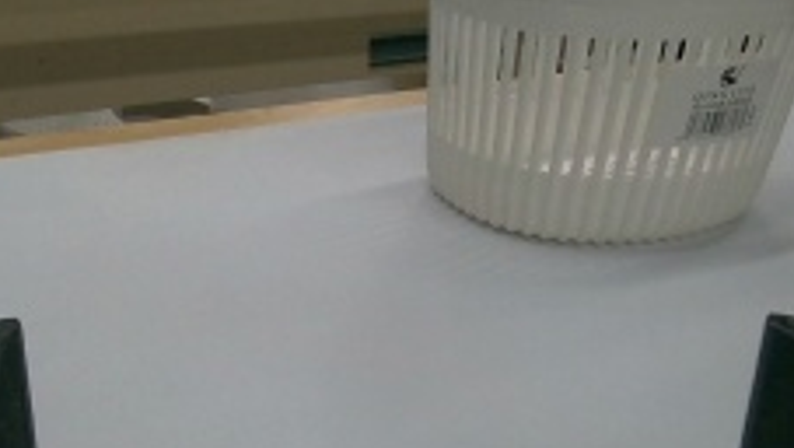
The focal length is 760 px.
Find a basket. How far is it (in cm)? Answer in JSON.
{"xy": [620, 92], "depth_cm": 26.8}
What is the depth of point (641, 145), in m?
0.278
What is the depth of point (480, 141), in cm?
30.5
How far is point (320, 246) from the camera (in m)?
0.309
